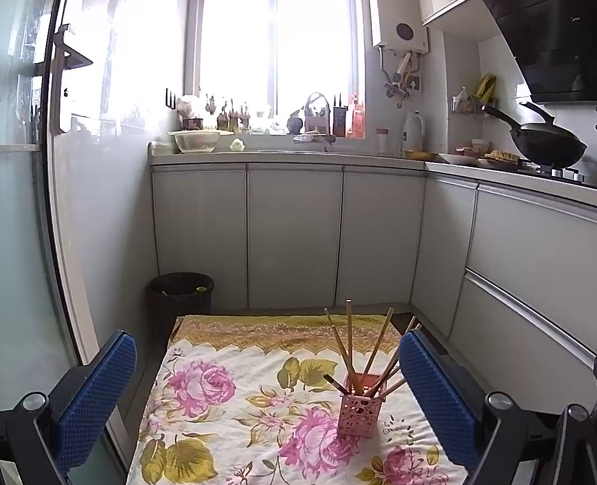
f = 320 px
Input: I want to know how far the surface at (449, 414) is from the camera. Report lengths in cm. Format: JSON
Output: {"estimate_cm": 7.7}
Input: What is the Euclidean distance between the floral cloth seen at (270, 478) and the surface at (449, 414) (cm)? Format: JSON
Output: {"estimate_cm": 46.6}
Input: Please report the distance between the lens and the surface at (187, 98). Report lengths in cm. Format: JSON
Output: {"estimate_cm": 162.3}
Input: What is the distance between the camera and the floral cloth seen at (270, 478) (cm)? Format: JSON
Output: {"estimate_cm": 40.6}
Input: From the camera, how far is the surface at (98, 28) (cm)? Format: JSON
Output: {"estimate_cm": 58.8}
